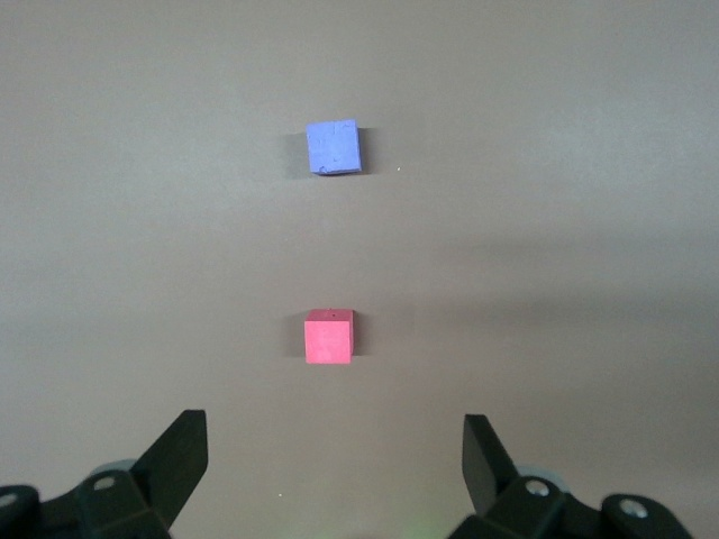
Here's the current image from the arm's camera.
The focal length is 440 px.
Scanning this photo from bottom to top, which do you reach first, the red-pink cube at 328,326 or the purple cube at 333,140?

The red-pink cube

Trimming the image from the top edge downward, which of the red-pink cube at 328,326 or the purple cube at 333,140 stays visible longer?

The red-pink cube

